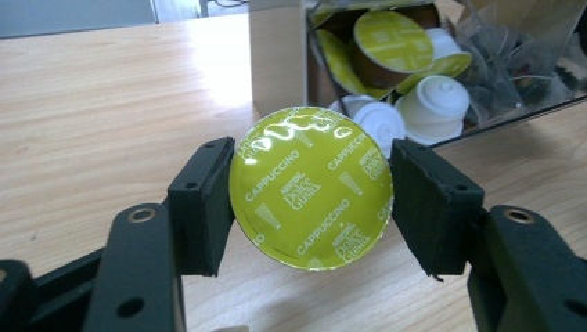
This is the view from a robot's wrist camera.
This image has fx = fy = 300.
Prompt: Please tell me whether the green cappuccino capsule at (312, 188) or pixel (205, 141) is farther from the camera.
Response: Probably pixel (205, 141).

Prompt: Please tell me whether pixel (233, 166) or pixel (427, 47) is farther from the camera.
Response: Probably pixel (427, 47).

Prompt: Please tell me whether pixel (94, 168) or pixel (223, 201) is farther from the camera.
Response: Probably pixel (94, 168).

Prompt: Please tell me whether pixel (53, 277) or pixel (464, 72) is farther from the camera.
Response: Probably pixel (464, 72).

